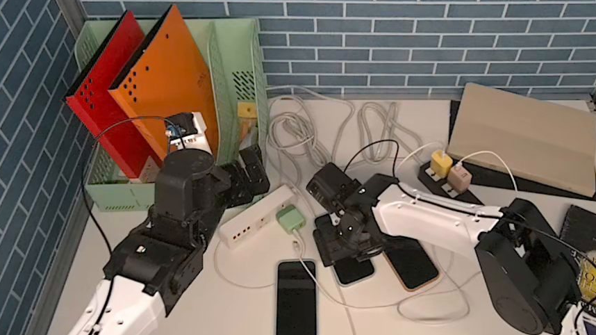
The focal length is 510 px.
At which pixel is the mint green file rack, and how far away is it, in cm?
(94, 35), 100.3 cm
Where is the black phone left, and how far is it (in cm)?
(296, 288), 91.6 cm
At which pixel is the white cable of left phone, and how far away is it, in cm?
(348, 311), 90.5 cm
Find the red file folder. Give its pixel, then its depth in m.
(90, 94), 0.842 m
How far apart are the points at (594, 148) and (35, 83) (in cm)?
116.1
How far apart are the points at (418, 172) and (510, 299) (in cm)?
52.9
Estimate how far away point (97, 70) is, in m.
0.843
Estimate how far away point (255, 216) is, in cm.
97.5
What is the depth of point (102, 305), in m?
0.496
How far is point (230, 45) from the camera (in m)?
1.035
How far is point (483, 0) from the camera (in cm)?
106.2
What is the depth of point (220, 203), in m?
0.654
